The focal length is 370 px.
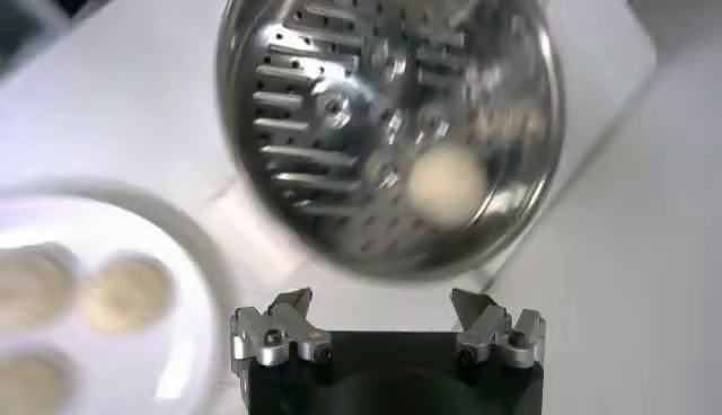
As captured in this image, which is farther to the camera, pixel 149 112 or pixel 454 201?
pixel 149 112

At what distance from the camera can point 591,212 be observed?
61.5 centimetres

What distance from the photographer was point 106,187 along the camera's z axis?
1.365 feet

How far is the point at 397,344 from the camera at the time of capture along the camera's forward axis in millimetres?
154

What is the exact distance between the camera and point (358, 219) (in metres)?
0.345

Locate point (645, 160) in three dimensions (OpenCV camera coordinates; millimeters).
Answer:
(499, -86, 650)

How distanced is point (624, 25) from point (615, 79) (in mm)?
101

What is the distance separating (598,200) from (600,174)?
44mm

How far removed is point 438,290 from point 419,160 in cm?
24.9

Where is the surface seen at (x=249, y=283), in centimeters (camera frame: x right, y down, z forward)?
(-14.3, 9.3, 45.8)

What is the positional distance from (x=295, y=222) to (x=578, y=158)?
52.1cm

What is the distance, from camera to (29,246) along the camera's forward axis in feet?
1.262

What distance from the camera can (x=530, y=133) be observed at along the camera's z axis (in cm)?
33.4

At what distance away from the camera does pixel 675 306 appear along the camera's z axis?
2.184 feet

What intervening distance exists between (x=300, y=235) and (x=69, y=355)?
1.061 feet

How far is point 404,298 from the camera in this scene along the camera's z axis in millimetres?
517

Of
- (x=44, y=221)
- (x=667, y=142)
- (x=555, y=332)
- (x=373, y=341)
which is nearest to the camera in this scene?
(x=373, y=341)

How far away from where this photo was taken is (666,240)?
66.1 centimetres

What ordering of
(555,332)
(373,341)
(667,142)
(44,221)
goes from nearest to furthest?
1. (373,341)
2. (44,221)
3. (555,332)
4. (667,142)

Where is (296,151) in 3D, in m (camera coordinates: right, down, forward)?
(-0.062, -0.052, 0.334)

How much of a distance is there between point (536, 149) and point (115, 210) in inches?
16.99

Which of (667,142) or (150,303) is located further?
(667,142)

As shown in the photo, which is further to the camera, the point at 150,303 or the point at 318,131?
the point at 150,303
